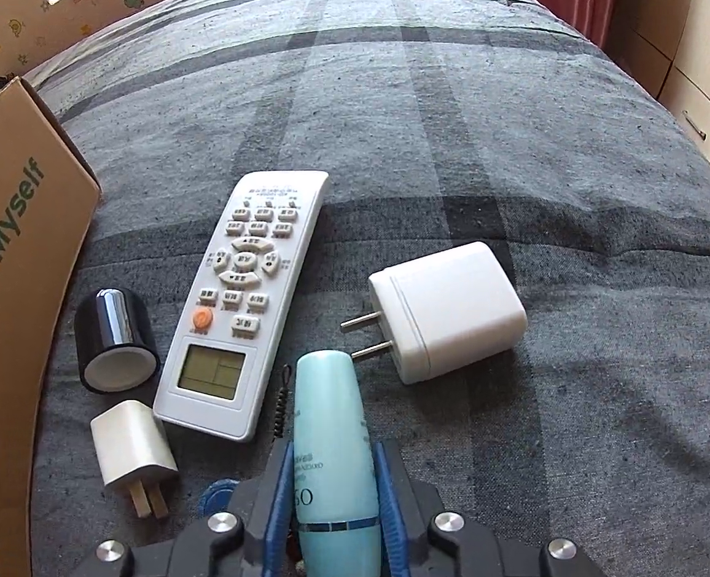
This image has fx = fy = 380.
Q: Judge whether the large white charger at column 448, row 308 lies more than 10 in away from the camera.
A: no
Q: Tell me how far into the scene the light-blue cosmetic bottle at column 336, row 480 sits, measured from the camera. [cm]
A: 10
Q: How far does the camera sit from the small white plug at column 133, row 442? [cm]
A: 11
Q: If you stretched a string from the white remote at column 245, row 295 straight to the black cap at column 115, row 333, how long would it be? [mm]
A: 57
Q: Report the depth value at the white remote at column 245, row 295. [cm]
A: 15
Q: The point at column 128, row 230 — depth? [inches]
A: 8
